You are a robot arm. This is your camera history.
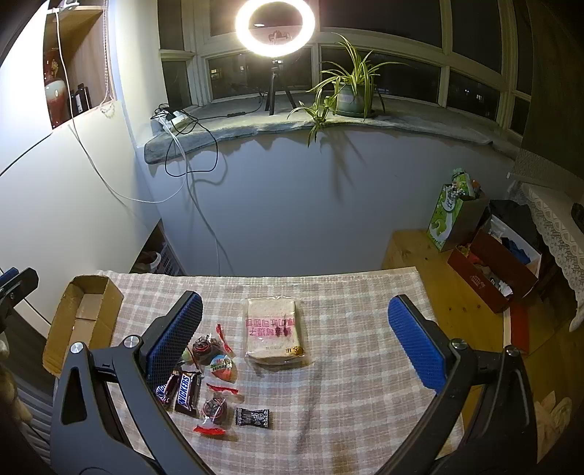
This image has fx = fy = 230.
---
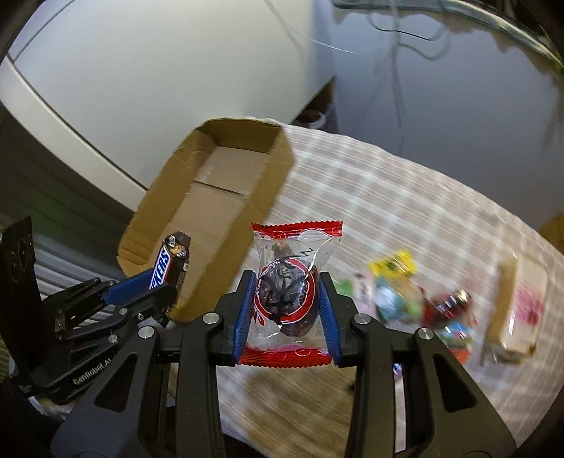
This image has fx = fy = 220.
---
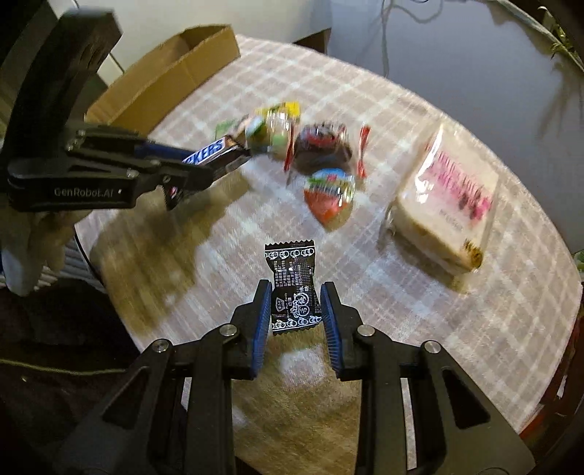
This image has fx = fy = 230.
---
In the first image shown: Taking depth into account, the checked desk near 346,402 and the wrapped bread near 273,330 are 155 mm apart.
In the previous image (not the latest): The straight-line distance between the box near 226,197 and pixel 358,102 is 603 mm.
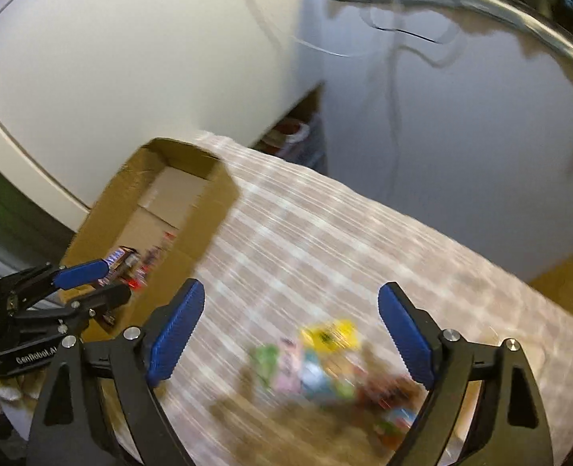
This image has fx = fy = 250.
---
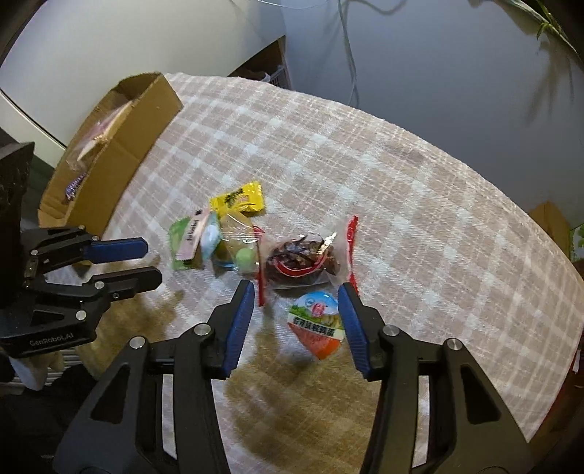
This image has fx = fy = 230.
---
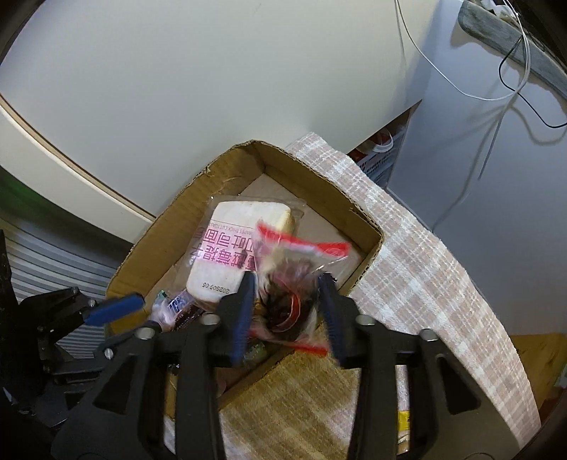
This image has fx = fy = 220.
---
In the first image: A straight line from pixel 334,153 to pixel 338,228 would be 302 mm long.
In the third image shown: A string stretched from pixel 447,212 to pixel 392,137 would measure 101 mm.
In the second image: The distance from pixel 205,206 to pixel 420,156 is 728 mm.
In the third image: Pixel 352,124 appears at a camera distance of 201 mm.
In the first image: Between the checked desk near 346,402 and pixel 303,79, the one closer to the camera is the checked desk near 346,402.
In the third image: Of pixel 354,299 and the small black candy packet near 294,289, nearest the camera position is the small black candy packet near 294,289.
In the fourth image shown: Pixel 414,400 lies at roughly 140 mm from the camera.
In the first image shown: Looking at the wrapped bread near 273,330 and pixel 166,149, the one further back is pixel 166,149.
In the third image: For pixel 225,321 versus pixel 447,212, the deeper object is pixel 225,321.
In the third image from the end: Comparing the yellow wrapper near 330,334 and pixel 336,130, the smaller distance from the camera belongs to the yellow wrapper near 330,334.
